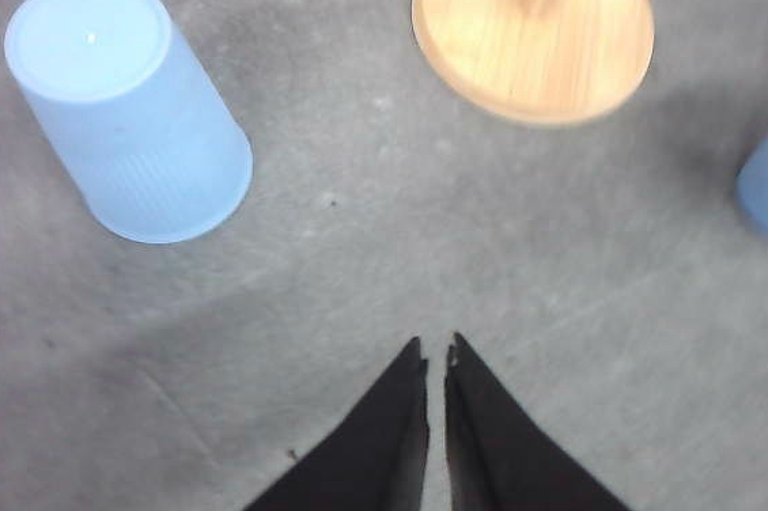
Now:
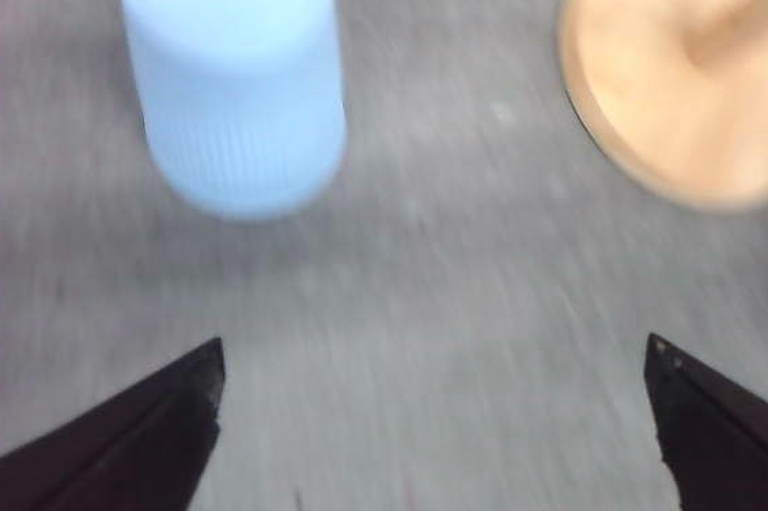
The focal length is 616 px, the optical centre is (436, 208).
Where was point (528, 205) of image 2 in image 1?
[424, 166]
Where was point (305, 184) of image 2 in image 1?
[225, 199]
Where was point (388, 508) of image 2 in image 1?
hidden
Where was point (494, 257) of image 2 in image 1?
[406, 215]
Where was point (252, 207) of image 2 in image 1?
[188, 231]
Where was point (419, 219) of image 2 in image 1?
[334, 203]
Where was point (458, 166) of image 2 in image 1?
[356, 153]
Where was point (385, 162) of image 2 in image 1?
[293, 167]
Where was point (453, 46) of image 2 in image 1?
[326, 63]
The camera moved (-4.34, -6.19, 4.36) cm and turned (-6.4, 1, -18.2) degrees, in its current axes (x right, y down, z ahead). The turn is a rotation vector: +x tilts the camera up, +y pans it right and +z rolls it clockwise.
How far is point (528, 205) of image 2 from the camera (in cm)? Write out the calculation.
Match in image 1: (424, 166)
Lens distortion: small
With the camera's turn undone = (424, 166) rotated by (6.4, -1, 18.2) degrees = (438, 94)
Shift in y = 94 - 205 = -111 px
Pixels from centre = 94 - 208 = -114 px
Depth = (focal length * move down - pixels from centre * move ahead) / shift = (616 * (-6.19) - (-114) * 4.36) / (-111) = (-3813.04 - (-497.04)) / (-111) = -3316 / (-111) = 29.9 cm
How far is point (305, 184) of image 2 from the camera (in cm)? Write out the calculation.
Match in image 1: (225, 199)
Lens distortion: small
With the camera's turn undone = (225, 199) rotated by (6.4, -1, 18.2) degrees = (235, 62)
Shift in y = 62 - 184 = -122 px
Pixels from centre = 62 - 208 = -146 px
Depth = (focal length * move down - pixels from centre * move ahead) / shift = (616 * (-6.19) - (-146) * 4.36) / (-122) = (-3813.04 - (-636.56)) / (-122) = -3176.48 / (-122) = 26.0 cm
